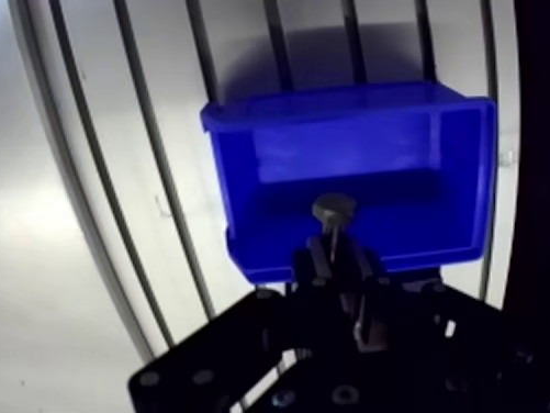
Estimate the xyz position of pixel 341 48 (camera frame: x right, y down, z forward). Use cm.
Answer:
(4.5, -10.5, 26.4)

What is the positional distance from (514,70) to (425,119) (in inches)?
3.24

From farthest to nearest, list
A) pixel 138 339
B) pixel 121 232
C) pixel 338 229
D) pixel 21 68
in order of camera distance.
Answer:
pixel 138 339 → pixel 121 232 → pixel 21 68 → pixel 338 229

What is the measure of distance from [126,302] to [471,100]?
32.3 centimetres

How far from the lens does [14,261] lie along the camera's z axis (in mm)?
334

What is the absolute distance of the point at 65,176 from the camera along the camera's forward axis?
0.30 m

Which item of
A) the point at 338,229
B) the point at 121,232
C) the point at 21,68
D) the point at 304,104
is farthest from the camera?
the point at 121,232

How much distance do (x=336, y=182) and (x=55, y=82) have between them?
0.22m

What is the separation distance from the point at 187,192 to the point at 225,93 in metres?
0.08

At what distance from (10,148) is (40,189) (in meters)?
0.04

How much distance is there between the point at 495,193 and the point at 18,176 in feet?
1.27

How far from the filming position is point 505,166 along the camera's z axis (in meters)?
0.30

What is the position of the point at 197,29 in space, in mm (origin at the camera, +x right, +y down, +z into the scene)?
(-52, -120, 264)

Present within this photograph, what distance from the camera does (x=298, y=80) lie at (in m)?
0.28

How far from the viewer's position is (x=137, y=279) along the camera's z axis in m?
0.35

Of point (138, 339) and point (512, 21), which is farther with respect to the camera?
point (138, 339)

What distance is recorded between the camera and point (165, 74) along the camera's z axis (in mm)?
273

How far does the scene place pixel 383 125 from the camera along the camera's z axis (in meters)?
0.28

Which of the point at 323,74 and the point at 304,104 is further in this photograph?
the point at 323,74

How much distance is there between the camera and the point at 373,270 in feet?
0.49

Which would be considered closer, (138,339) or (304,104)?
(304,104)

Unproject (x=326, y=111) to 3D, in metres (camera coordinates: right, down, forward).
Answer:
(0.027, -0.049, 0.212)

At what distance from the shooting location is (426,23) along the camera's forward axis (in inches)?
10.24
